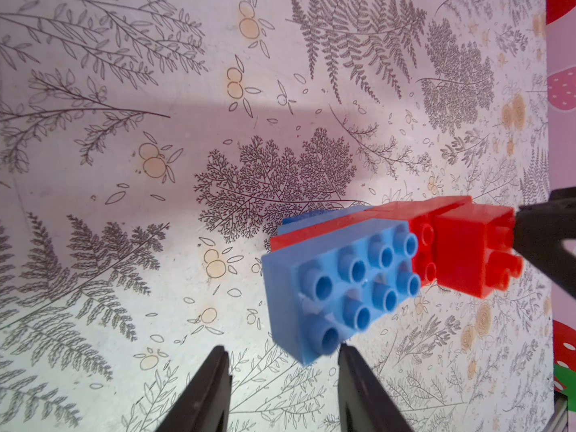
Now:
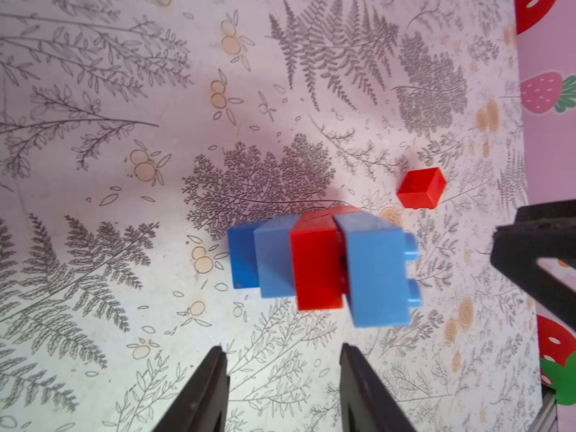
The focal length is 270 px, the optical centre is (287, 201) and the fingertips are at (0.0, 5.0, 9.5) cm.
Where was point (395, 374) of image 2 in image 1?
[410, 382]
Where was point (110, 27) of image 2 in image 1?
[117, 4]
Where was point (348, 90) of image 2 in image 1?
[372, 81]
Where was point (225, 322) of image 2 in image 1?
[238, 330]
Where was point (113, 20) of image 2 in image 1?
out of view
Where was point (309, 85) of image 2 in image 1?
[331, 74]
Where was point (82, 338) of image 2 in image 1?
[86, 348]
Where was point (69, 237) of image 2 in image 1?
[71, 239]
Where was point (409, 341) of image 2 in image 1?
[425, 349]
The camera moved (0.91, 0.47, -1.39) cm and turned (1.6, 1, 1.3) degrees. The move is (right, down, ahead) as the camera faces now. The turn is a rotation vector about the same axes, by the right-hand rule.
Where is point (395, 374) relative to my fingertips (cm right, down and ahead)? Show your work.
Same point in image 1: (410, 382)
Lens distortion: small
Without the rotation = (410, 382) rotated by (-1.6, -1, -1.3) degrees = (411, 389)
Disparity in x = 411 - 395 = 16 px
Pixels from centre = 411 - 287 = 124 px
Depth = (focal length * move right - pixels from centre * move ahead) / disparity = (270 * 0.91 - 124 * (-1.39)) / 16 = (245.7 - (-172.36)) / 16 = 418.06 / 16 = 26.1 cm
Right of the camera ≈ 10.5 cm
Down from the camera ≈ 15.6 cm
Offset = (right, down, depth) - fingertips = (10.5, 15.6, 26.1) - (0.0, 5.0, 9.5) = (10.5, 10.6, 16.6) cm
Is that point where the fingertips would close? no
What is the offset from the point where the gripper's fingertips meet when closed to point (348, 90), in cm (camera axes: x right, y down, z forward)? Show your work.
Same point in image 1: (372, 81)
Lens distortion: small
Without the rotation = (372, 81) rotated by (-1.6, -1, -1.3) degrees = (363, 89)
Disparity in x = 363 - 348 = 15 px
Pixels from centre = 363 - 287 = 76 px
Depth = (focal length * move right - pixels from centre * move ahead) / disparity = (270 * 0.91 - 76 * (-1.39)) / 15 = (245.7 - (-105.64)) / 15 = 351.34 / 15 = 23.4 cm
Right of the camera ≈ 5.3 cm
Down from the camera ≈ -9.1 cm
Offset = (right, down, depth) - fingertips = (5.3, -9.1, 23.4) - (0.0, 5.0, 9.5) = (5.3, -14.1, 13.9) cm
Is that point where the fingertips would close? no
